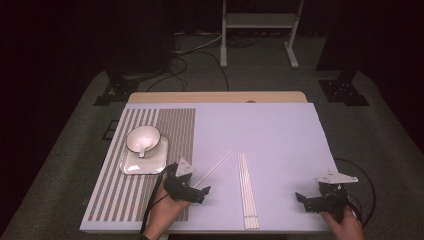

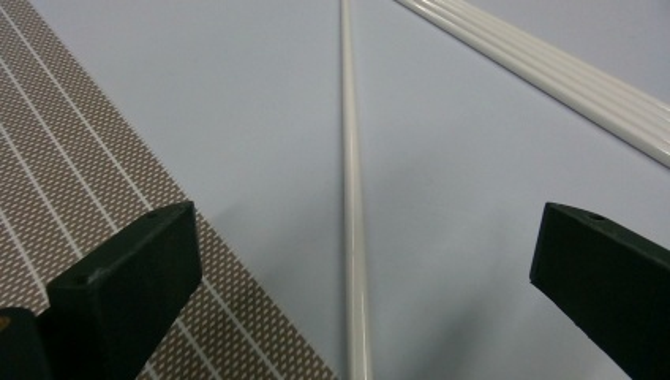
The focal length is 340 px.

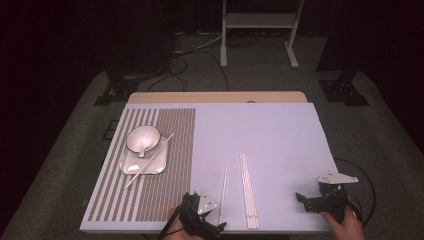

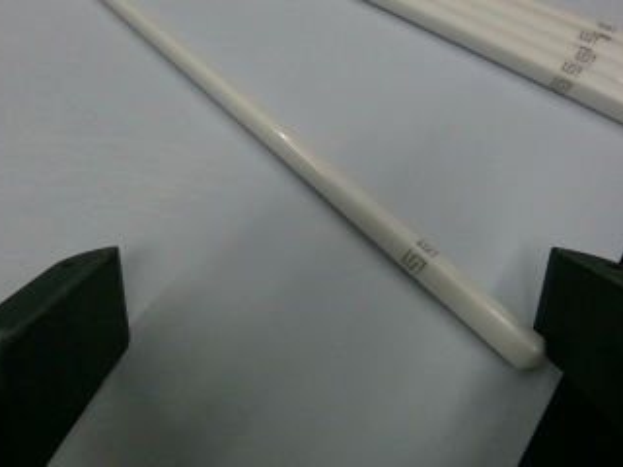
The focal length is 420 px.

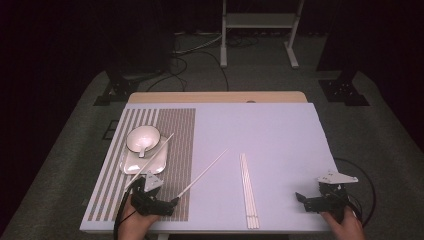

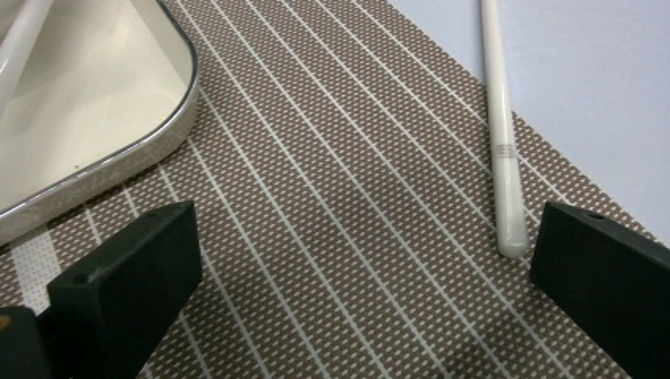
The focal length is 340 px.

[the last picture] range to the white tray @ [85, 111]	0.12m
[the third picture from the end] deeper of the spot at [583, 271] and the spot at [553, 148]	the spot at [553, 148]
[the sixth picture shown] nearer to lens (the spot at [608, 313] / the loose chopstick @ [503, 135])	the spot at [608, 313]
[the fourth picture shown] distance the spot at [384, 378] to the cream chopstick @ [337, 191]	0.05m
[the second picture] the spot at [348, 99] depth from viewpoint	0.16m
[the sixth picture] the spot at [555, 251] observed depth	0.08m
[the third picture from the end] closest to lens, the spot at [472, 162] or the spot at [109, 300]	the spot at [109, 300]
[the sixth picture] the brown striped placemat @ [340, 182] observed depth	0.11m
